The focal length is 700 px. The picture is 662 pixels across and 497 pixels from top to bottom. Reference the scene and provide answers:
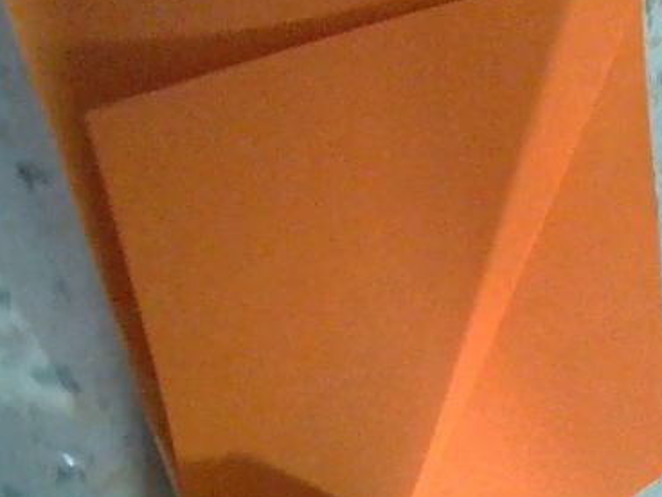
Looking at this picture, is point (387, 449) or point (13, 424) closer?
point (13, 424)

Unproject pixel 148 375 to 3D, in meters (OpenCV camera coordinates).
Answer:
(-0.017, 0.012, 0.067)

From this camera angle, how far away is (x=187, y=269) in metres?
0.067

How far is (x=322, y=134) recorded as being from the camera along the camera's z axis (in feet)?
0.240

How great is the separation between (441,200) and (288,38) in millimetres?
27

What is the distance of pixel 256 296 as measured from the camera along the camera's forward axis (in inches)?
2.81

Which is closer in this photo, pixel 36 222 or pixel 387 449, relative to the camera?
pixel 36 222

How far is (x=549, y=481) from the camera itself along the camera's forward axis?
104 mm

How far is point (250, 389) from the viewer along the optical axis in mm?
72

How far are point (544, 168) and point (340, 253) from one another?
3.4 centimetres

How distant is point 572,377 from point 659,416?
0.033 m

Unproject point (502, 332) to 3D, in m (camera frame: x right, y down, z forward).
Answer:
(0.023, 0.011, 0.094)

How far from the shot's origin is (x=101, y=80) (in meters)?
0.061

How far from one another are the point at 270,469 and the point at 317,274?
0.86 inches

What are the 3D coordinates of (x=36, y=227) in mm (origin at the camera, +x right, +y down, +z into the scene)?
(-26, -2, 63)

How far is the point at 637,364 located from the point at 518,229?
41 millimetres

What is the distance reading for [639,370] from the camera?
11.5 centimetres

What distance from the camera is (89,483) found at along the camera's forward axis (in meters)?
0.068

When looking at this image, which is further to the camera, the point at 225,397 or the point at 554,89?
the point at 554,89

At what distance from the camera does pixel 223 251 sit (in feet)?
0.225

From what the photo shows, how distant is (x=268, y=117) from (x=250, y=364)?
25 mm
